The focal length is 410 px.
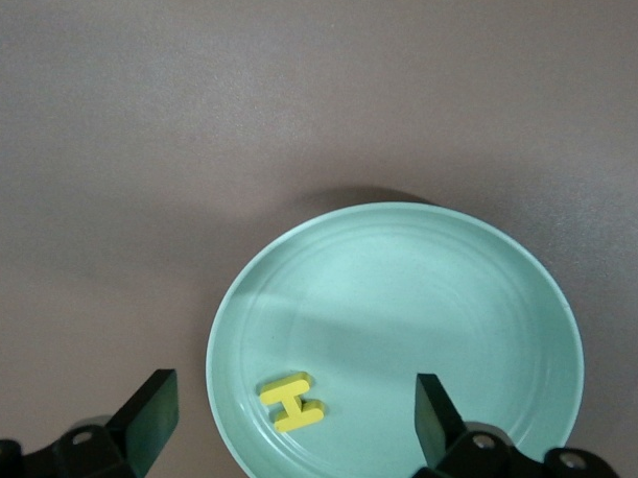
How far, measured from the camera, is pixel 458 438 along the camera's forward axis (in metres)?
0.11

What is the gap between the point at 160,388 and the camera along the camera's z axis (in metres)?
0.14

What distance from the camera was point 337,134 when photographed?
214mm

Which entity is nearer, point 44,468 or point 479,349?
point 44,468

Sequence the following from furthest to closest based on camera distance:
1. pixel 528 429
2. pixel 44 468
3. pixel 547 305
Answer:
pixel 528 429, pixel 547 305, pixel 44 468

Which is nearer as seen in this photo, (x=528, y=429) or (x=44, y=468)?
(x=44, y=468)

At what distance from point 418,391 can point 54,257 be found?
0.724 feet

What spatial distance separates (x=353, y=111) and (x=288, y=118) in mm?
34

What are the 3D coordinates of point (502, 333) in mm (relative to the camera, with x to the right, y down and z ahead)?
(103, 53, 225)

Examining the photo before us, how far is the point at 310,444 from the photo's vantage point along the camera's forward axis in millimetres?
251

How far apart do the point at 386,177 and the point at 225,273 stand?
10.7 cm

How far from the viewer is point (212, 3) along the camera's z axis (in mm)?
205

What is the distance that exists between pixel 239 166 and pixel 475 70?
13.2 cm

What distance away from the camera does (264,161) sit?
220 mm

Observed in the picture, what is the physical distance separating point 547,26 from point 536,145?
0.188 ft

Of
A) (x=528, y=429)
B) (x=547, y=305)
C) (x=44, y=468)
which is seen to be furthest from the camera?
(x=528, y=429)

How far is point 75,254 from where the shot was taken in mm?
240

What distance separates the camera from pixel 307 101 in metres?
0.21

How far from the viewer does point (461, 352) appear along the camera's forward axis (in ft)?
0.76

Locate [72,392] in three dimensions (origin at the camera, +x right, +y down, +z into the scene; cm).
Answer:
(-15.9, 10.0, 26.1)

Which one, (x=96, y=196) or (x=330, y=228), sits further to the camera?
(x=96, y=196)

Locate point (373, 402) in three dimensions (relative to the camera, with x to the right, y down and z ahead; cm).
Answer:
(3.3, 9.8, 24.2)

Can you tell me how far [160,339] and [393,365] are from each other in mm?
142
